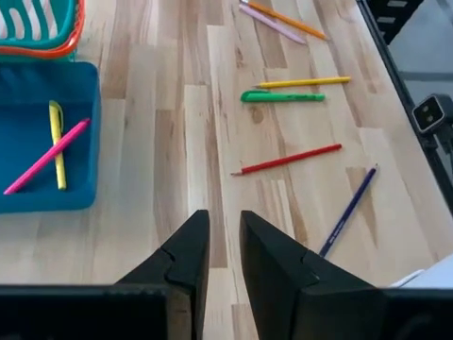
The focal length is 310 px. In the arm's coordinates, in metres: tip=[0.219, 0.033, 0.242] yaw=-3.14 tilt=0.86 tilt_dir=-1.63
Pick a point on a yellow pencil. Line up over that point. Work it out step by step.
Yellow pencil: at (55, 109)
Where the gripper would land: (195, 305)
Gap right in the image ≈ -0.200 m
Gap up in the image ≈ 0.248 m
Image right, in the arm's axes = (cos(yaw), sin(yaw)) = (cos(-3.14), sin(-3.14)) = (-1.000, -0.002)
Image up, in the arm's axes = (-sin(yaw), cos(yaw)) = (0.002, -1.000)
Move = gap right × image right + gap up × image up = -0.200 × (-1.000, -0.002) + 0.248 × (0.002, -1.000) = (0.200, -0.248) m
New position = tip + move = (0.219, 0.033) + (0.200, -0.248) = (0.419, -0.215) m
Length of the move = √(0.200² + (-0.248)²) = 0.319 m
Lined up already (within 0.02 m)? 0.319 ≥ 0.02, so no
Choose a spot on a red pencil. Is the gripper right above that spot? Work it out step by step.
Red pencil: at (269, 164)
Where the gripper would land: (195, 305)
Gap right in the image ≈ 0.102 m
Gap up in the image ≈ 0.182 m
Image right, in the arm's axes = (cos(yaw), sin(yaw)) = (cos(-3.14), sin(-3.14)) = (-1.000, -0.002)
Image up, in the arm's axes = (-sin(yaw), cos(yaw)) = (0.002, -1.000)
Move = gap right × image right + gap up × image up = 0.102 × (-1.000, -0.002) + 0.182 × (0.002, -1.000) = (-0.102, -0.182) m
New position = tip + move = (0.219, 0.033) + (-0.102, -0.182) = (0.117, -0.149) m
Length of the move = √((-0.102)² + (-0.182)²) = 0.209 m
Lined up (within 0.02 m)? 0.209 ≥ 0.02, so no
